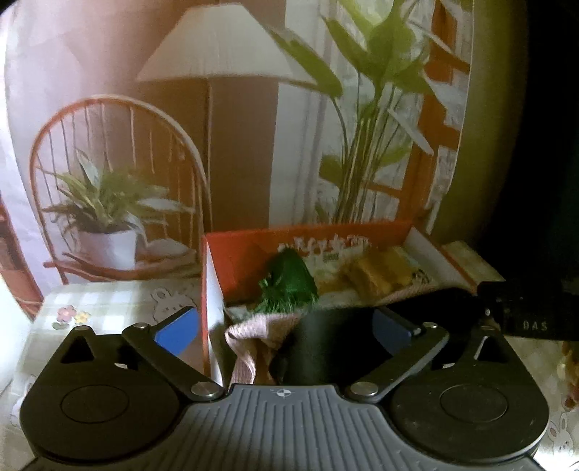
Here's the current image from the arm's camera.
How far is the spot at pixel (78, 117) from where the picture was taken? 30.6 cm
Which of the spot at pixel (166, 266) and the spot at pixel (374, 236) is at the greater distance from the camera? The spot at pixel (166, 266)
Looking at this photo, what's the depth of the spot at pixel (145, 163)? 38.2 cm
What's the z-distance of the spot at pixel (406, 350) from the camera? 7.6 cm
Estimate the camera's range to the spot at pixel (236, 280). 35.5 cm
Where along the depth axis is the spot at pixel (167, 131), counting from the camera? 36.0 cm
